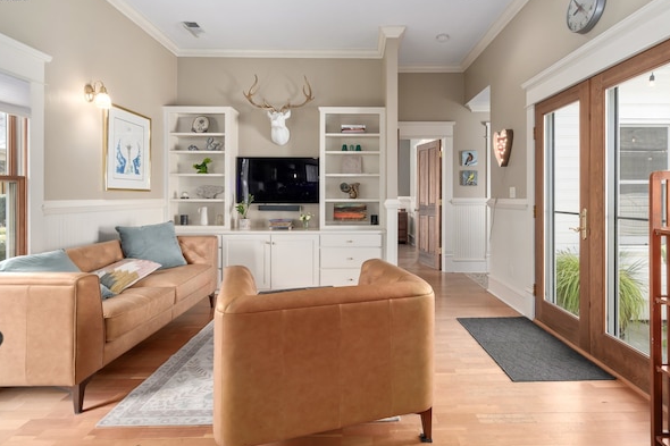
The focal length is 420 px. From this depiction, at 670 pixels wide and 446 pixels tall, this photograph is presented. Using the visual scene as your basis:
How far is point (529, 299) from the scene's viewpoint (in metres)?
3.94

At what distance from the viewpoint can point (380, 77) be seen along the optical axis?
545cm

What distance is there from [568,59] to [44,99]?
3.87 metres

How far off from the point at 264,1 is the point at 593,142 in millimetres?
3189

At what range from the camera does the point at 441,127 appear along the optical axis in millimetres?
6260

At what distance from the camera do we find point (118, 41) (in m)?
4.16

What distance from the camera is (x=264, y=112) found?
5485mm

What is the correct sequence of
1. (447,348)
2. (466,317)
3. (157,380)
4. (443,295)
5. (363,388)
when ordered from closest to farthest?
(363,388), (157,380), (447,348), (466,317), (443,295)

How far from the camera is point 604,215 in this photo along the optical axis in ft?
9.27

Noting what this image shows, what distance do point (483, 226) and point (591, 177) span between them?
11.7 ft

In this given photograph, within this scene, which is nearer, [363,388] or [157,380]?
[363,388]

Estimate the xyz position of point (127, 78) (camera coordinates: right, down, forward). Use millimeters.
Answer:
(-2098, -1460, 4336)

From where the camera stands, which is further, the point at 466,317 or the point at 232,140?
the point at 232,140

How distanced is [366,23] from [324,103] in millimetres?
1183

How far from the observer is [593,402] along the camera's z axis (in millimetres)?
2348

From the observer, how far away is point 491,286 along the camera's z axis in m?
5.03

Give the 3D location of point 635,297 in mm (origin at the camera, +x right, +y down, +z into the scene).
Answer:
(1871, 467, 2600)

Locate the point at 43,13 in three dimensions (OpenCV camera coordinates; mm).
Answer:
(-2109, -1521, 3116)

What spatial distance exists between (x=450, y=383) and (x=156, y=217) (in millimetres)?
3826

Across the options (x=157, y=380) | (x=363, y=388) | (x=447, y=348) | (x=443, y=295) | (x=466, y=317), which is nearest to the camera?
(x=363, y=388)

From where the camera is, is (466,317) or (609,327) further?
(466,317)

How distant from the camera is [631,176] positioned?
2.63m

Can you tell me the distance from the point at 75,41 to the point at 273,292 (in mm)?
3059
